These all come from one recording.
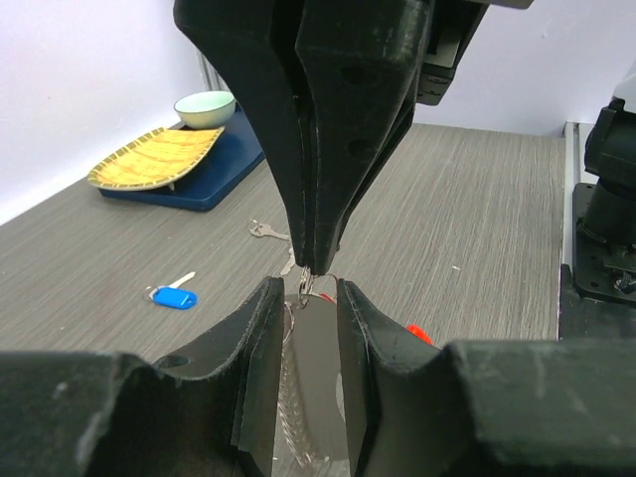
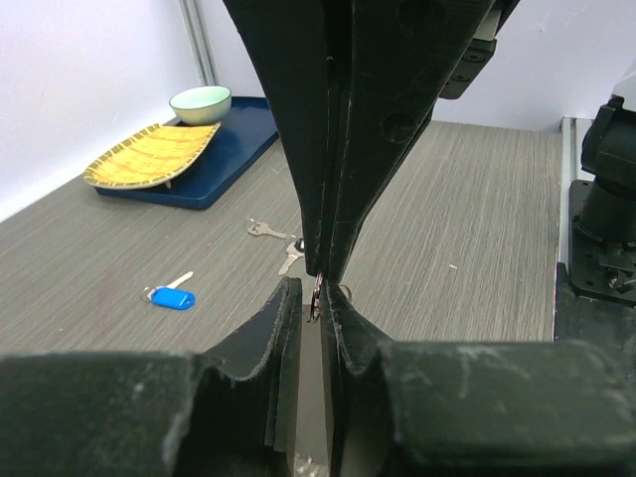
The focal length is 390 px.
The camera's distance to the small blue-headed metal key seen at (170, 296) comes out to 15.9 inches.
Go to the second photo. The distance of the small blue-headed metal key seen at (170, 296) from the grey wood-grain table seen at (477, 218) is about 14.1 inches.
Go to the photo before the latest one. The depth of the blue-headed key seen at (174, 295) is 15.9 inches.
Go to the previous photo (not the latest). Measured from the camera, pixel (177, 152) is 25.5 inches away.
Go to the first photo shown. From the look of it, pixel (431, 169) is 22.2 inches from the camera.
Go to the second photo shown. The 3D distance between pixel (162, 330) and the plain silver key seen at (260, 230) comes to 6.6 inches.
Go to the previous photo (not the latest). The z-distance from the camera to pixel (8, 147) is 22.4 inches.
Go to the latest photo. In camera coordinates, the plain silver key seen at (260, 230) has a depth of 19.0 inches.
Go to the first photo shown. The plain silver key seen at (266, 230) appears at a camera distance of 19.1 inches.
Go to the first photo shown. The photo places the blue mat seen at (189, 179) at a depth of 23.4 inches.
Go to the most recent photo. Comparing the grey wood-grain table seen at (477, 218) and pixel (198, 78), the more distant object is pixel (198, 78).
